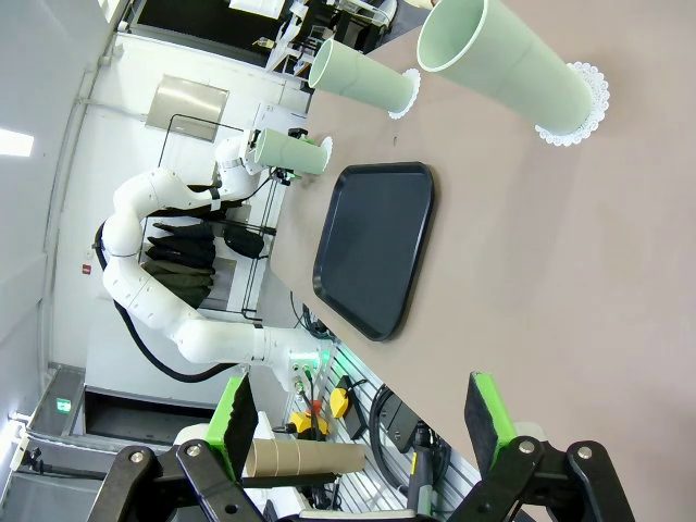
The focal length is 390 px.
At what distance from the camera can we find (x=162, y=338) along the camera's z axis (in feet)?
13.574

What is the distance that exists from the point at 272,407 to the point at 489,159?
11.824ft

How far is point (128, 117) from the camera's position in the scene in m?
3.602

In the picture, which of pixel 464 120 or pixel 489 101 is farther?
pixel 464 120

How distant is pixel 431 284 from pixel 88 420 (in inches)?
220.67

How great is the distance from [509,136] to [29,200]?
13.286 feet

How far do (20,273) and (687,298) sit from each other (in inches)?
170.33

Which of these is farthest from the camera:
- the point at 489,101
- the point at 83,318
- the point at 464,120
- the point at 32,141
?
the point at 83,318

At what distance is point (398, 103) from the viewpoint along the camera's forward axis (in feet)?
2.008

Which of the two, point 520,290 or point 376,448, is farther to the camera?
point 376,448

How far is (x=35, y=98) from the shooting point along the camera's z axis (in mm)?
2369

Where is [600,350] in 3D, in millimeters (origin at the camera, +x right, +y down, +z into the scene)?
(205, 62, 273)

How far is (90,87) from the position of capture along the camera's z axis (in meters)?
3.289

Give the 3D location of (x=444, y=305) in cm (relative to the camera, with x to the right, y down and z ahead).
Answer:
(11.4, 3.6, 46.3)

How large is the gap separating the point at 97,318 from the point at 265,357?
3.869 metres

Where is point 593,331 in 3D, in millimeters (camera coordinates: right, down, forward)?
(203, 47, 283)

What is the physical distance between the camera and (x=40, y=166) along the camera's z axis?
2.888 meters

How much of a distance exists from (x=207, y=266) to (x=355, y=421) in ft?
11.720

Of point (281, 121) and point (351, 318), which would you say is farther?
point (281, 121)

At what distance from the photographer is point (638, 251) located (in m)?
0.255

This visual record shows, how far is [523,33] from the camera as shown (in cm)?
24.2

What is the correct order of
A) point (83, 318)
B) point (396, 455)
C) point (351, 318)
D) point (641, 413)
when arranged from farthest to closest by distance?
point (83, 318) > point (396, 455) > point (351, 318) > point (641, 413)

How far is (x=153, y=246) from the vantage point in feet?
12.573
